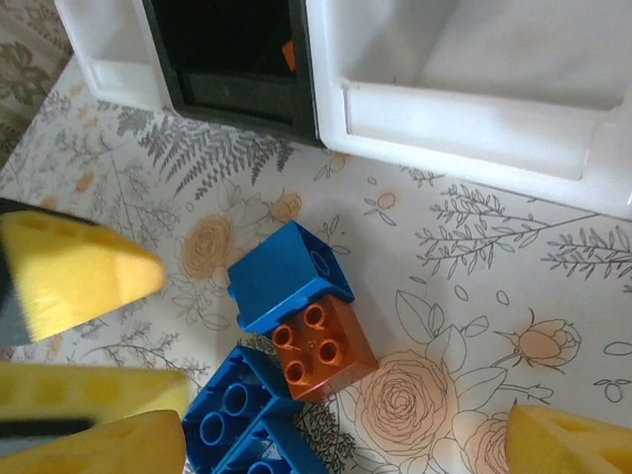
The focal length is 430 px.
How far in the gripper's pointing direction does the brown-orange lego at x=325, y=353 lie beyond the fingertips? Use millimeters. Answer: 65 millimeters.
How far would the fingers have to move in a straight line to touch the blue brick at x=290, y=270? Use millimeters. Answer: 88 millimeters.
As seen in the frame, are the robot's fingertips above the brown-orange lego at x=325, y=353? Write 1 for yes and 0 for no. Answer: 0.
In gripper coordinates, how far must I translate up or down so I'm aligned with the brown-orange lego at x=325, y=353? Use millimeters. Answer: 28 millimeters down.
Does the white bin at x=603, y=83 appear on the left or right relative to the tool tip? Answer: Right.
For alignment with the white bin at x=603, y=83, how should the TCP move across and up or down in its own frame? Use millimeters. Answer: 102 millimeters right / 66 millimeters up.
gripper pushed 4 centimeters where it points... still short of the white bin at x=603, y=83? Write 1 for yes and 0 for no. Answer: 1
